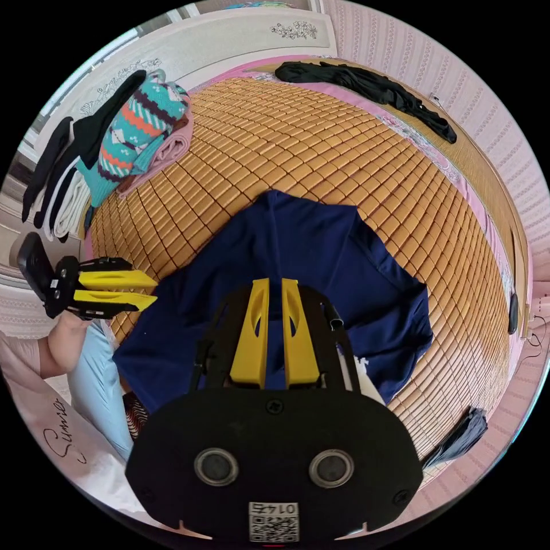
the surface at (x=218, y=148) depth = 24.2 centimetres
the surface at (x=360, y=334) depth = 18.4 centimetres
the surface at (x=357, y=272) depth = 19.1 centimetres
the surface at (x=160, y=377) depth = 20.0 centimetres
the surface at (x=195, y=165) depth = 24.2 centimetres
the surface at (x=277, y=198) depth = 20.7 centimetres
